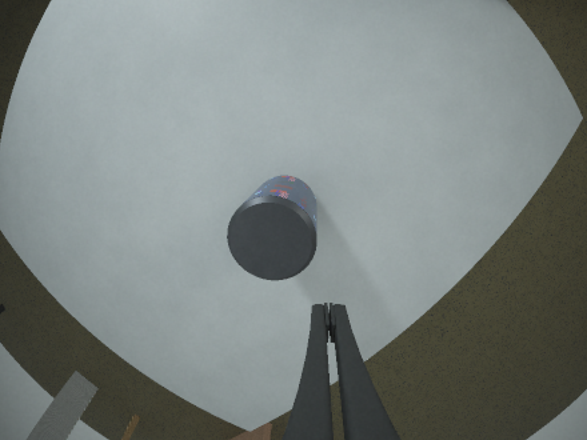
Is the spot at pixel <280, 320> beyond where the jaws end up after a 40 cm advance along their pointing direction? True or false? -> False
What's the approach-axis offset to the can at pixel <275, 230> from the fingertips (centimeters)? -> 9.1 cm from the fingertips.
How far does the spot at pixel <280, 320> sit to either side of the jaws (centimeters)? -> Close to 5.1 cm to the left.
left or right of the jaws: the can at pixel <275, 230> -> My answer: left.
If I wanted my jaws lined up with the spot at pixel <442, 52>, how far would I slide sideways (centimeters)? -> Roughly 14.7 cm to the right.
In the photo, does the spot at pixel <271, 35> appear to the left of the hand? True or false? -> True
